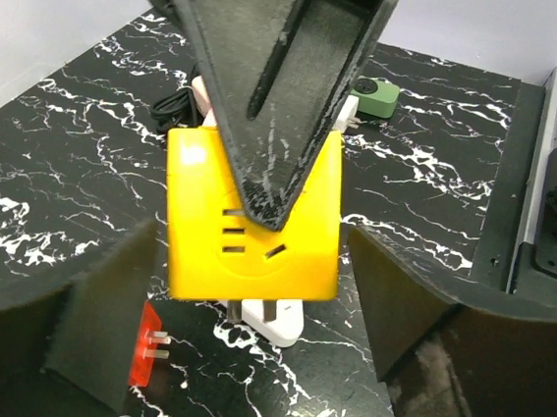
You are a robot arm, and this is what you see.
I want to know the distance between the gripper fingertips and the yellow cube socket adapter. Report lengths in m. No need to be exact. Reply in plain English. Roughly 0.02m.
